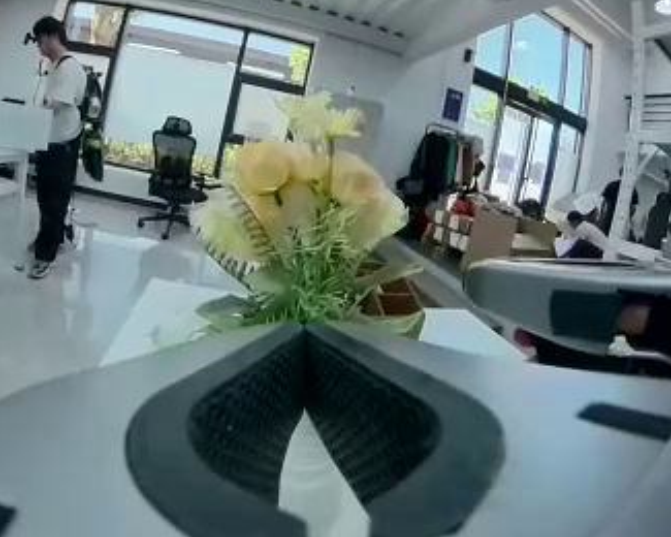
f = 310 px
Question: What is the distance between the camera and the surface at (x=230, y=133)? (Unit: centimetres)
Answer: 345.3

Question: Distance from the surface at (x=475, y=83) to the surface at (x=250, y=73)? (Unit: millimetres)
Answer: 3418

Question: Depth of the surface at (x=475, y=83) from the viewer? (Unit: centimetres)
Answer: 405.3

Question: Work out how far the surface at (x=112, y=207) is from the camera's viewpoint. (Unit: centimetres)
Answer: 288.1

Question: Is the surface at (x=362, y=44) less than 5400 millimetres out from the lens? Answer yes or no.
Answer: Yes

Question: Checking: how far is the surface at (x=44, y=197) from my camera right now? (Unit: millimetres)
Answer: 1468

